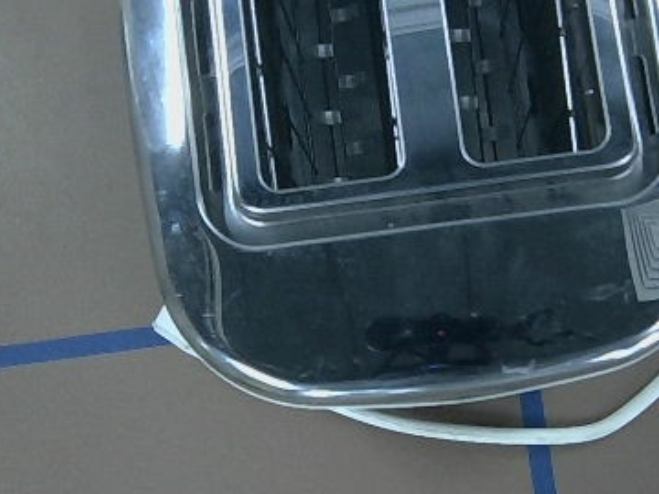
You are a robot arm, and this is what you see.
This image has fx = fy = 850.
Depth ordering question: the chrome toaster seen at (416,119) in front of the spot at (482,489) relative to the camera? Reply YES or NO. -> YES
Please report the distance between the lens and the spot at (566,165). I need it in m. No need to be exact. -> 0.22 metres
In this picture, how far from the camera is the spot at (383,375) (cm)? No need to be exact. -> 21 centimetres
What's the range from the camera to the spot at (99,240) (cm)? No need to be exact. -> 42 centimetres
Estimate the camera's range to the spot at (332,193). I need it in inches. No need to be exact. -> 9 inches
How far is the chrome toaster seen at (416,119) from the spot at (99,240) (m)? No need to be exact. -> 0.24 metres
